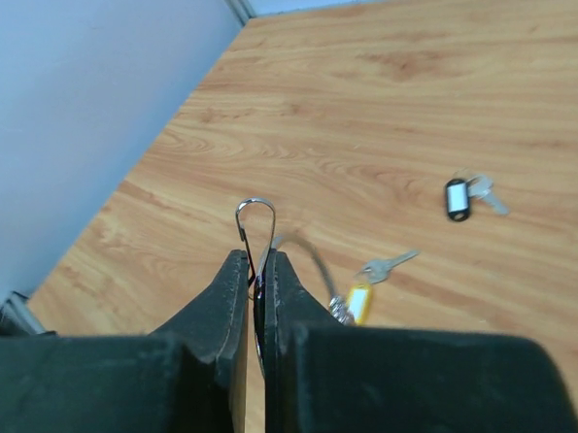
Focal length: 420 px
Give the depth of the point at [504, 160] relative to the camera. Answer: 414 millimeters
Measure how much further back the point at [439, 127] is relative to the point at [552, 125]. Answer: 62 millimeters
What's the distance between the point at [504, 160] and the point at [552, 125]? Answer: 54 millimeters
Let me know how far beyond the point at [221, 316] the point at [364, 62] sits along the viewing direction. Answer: 518 millimeters
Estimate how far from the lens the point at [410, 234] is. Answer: 414 millimeters
